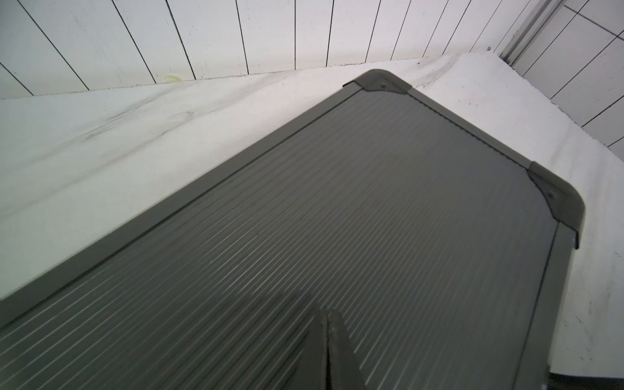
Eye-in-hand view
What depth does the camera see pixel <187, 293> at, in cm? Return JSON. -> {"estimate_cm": 11.1}
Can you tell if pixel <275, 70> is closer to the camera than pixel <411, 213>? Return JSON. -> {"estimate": false}
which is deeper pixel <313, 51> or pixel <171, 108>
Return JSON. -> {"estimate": "pixel <313, 51>"}
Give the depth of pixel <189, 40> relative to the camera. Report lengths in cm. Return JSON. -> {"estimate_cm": 28.7}
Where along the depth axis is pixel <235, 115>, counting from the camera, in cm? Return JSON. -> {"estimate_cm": 28.4}
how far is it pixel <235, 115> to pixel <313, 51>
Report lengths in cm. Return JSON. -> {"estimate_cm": 17.2}
